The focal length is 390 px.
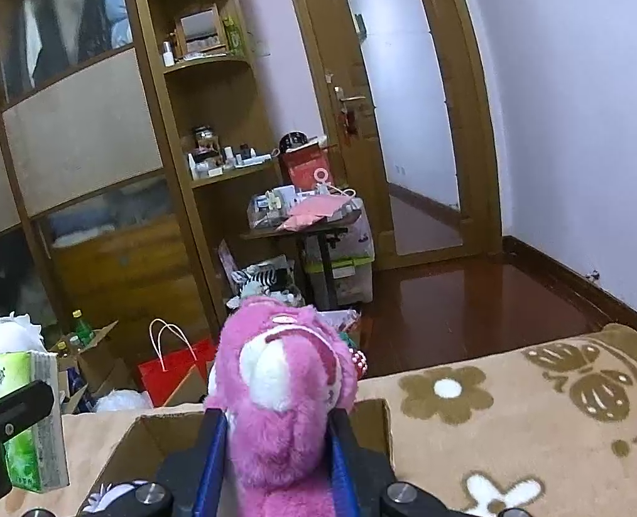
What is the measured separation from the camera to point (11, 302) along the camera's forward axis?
1460 mm

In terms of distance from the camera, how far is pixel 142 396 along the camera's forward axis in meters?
0.999

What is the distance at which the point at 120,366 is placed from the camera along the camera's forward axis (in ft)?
4.106

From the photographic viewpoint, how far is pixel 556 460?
0.294 metres

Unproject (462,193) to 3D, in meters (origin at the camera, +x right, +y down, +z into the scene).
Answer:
(0.786, -0.373, 2.012)

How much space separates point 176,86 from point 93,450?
4.152ft

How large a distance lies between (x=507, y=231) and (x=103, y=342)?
212.3cm

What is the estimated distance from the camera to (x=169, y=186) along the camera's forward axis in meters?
1.286

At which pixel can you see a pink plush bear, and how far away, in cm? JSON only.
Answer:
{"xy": [277, 458], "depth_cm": 9.4}

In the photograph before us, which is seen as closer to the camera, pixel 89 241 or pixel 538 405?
pixel 538 405

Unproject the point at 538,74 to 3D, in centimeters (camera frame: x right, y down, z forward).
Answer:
(101.5, -87.6, 142.6)

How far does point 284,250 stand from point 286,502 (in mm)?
1582

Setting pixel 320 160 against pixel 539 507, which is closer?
pixel 539 507

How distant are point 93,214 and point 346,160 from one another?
3.934 feet

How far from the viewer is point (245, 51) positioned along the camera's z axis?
1.391 meters

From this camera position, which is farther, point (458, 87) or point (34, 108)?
point (458, 87)

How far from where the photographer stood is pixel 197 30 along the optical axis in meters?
1.324

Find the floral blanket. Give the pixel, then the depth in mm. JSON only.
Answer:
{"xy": [560, 469], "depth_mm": 281}

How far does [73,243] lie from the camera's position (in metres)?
1.392
